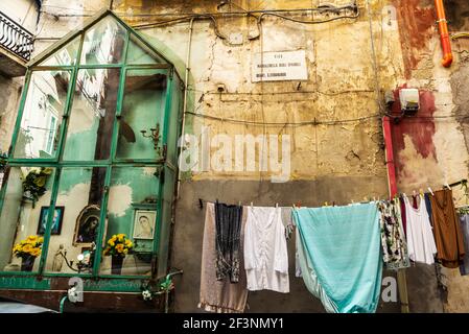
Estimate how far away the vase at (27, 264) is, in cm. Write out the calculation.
Opposite edges: (28, 255), (28, 271)
True size ≈ 28.6 cm
Size in the image = 271 − 255 = 16 px
Focal length ≈ 320 px
Distance = focal length × true size / size in the image = 320 × 28.6 / 16 = 572.0 cm
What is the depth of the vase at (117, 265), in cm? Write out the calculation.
Opposite edges: (118, 254), (117, 274)
True size ≈ 35.1 cm
Size in the image = √((118 − 117)² + (274 − 254)²) = 20 px
Distance = focal length × true size / size in the image = 320 × 35.1 / 20 = 561.6 cm
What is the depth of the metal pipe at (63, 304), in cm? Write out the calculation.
Opposite edges: (65, 294), (59, 312)
True size ≈ 31.6 cm
Size in the image = √((65 − 59)² + (312 − 294)²) = 19 px
Distance = focal length × true size / size in the image = 320 × 31.6 / 19 = 532.2 cm
